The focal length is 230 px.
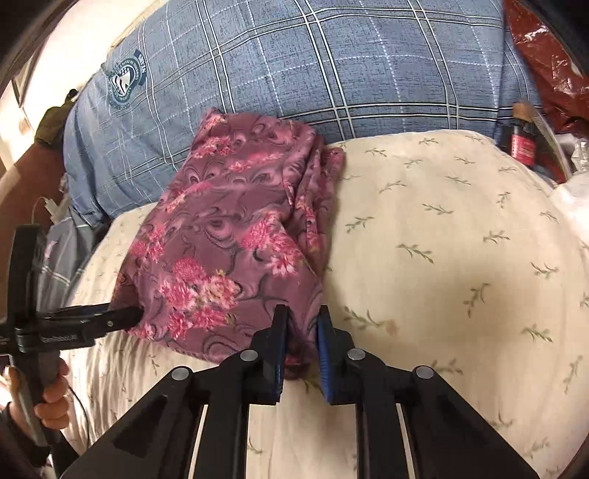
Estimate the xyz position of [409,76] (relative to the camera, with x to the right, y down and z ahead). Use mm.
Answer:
(139, -218, 193)

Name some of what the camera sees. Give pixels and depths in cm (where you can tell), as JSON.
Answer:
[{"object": "red bottle", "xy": [520, 143]}, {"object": "garment", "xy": [221, 250], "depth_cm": 16.5}, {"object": "blue plaid pillow", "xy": [313, 63], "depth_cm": 21.5}]

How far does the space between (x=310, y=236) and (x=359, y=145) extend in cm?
16.6

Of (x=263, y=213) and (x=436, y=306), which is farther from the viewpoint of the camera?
(x=263, y=213)

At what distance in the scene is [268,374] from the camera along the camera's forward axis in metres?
0.072

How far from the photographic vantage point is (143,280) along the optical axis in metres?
0.184

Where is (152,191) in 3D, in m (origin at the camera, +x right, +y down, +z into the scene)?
(-0.292, -0.119, 0.377)

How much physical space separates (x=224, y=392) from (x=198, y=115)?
1.209ft

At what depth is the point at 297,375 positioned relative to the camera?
0.120 meters

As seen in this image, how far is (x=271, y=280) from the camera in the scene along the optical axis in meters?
0.139

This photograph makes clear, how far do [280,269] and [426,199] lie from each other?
0.462 ft

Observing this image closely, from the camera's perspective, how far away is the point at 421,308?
0.124m

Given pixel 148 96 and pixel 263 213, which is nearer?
pixel 263 213

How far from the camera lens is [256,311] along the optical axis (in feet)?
0.439

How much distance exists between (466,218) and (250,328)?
0.186m

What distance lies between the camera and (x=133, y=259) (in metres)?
0.201

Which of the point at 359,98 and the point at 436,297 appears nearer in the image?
the point at 436,297

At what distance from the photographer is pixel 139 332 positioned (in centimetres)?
16.3
